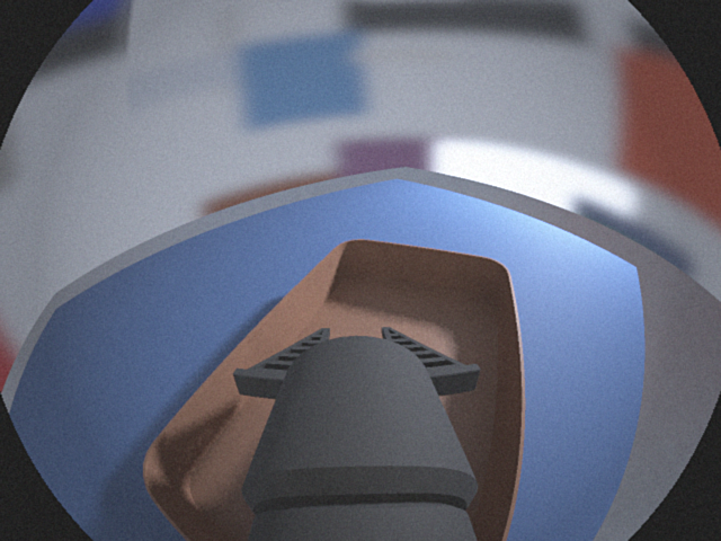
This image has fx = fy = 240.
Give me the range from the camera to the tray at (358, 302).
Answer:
It's about 25.2 cm away.
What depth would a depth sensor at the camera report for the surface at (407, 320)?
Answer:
Estimated at 22.3 cm.
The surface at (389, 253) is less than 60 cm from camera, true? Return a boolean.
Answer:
true
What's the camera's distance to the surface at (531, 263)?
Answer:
Estimated at 29.5 cm.
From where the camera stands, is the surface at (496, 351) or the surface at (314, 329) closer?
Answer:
I'd say the surface at (496, 351).
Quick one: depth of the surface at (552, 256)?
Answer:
Depth: 30.6 cm.
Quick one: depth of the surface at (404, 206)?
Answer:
Somewhere near 52.2 cm.
